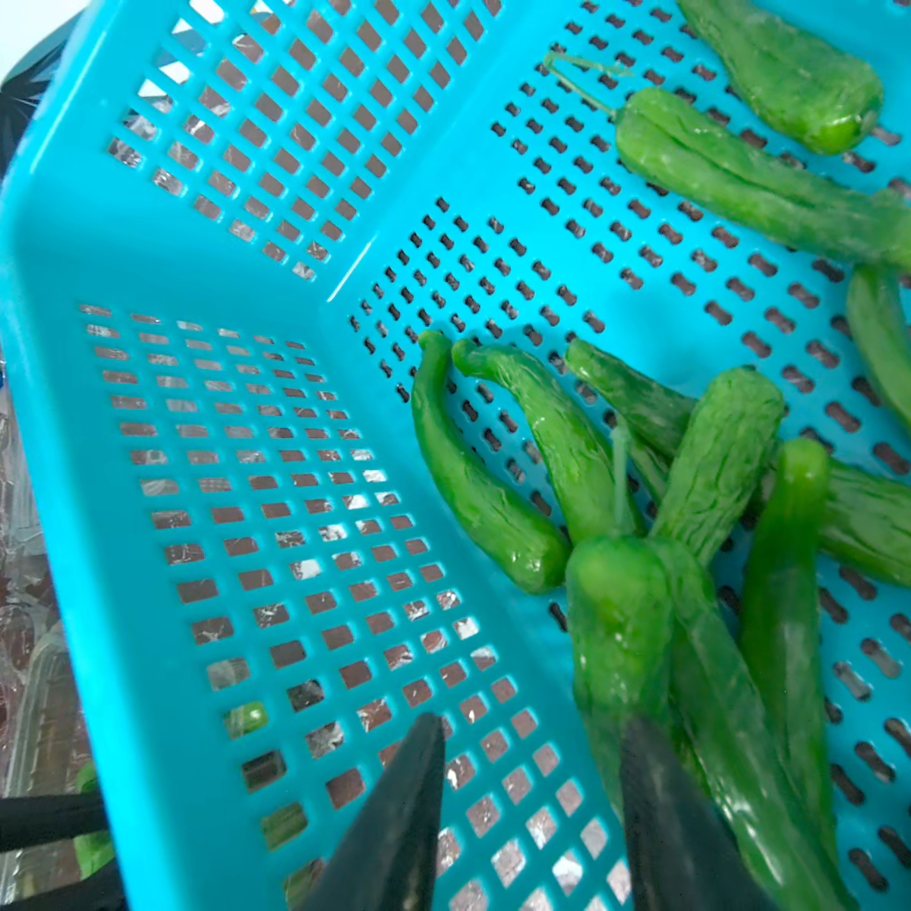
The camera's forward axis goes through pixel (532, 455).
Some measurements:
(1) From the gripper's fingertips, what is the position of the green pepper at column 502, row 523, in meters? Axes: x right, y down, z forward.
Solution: -0.008, -0.029, 0.066
